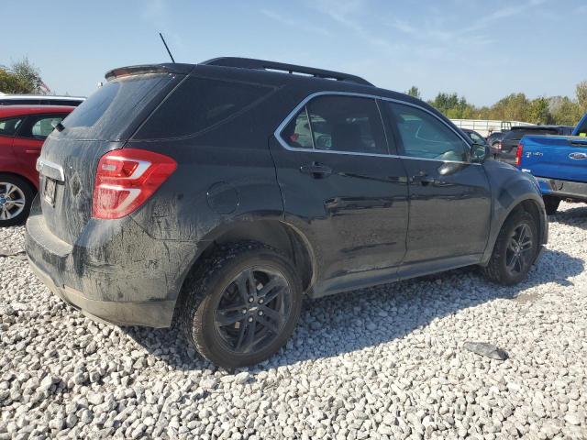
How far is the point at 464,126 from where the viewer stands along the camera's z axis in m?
37.8

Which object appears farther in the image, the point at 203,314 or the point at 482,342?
the point at 482,342

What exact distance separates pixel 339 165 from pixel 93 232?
1.59m

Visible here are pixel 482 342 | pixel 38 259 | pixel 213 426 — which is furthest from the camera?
pixel 482 342

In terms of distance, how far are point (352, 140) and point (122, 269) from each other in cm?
179

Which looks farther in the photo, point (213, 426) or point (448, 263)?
point (448, 263)

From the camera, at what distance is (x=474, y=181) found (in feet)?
13.5

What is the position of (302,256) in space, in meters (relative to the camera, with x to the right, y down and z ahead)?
(0.06, 0.24, 3.15)

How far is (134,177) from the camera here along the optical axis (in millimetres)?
2410

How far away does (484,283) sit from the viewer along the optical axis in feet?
15.5

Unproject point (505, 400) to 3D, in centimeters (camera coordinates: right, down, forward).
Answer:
(126, 107, 279)

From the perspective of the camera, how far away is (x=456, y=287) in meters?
4.59

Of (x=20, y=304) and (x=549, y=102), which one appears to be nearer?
(x=20, y=304)

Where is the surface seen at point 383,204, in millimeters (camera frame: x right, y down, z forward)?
(652, -109, 3396)

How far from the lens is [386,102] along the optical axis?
12.0ft

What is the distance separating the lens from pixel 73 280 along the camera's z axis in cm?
257

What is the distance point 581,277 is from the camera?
5.16 metres

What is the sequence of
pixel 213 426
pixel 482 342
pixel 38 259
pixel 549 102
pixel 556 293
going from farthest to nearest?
pixel 549 102 > pixel 556 293 > pixel 482 342 > pixel 38 259 > pixel 213 426

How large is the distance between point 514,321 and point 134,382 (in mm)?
2978

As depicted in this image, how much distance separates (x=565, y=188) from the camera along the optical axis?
7184 mm

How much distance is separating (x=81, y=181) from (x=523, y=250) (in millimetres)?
4159

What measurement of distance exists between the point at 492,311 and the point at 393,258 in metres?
1.18

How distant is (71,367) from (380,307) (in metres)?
2.39
